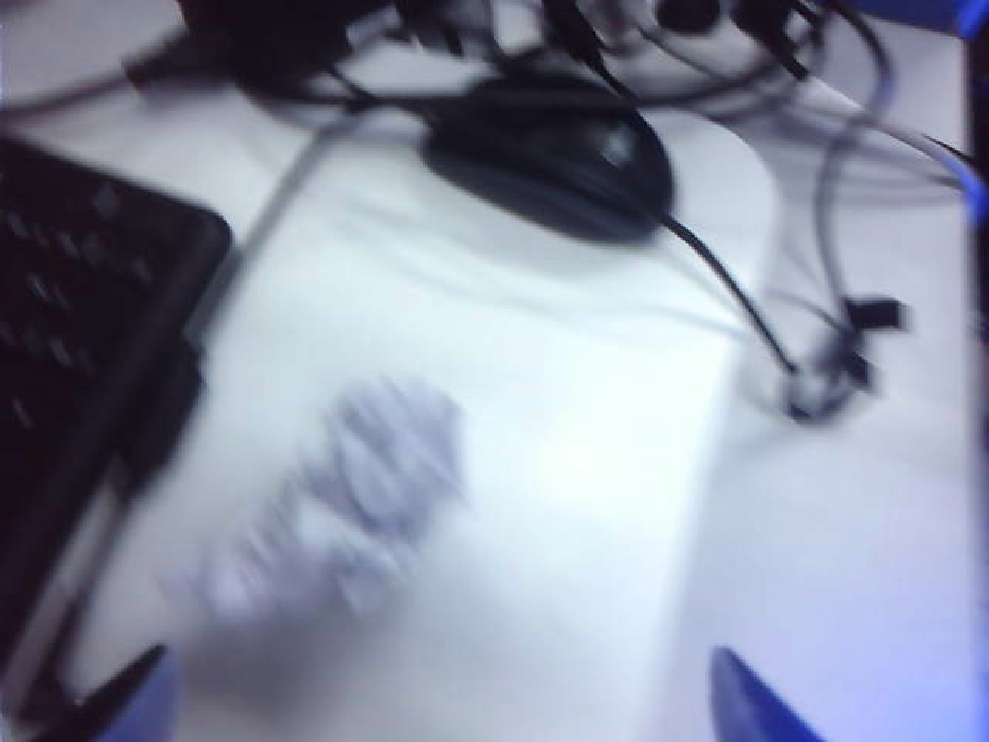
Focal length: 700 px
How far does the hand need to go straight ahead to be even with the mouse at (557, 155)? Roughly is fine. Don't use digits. Twenty-one centimetres
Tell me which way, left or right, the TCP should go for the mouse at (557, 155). Right
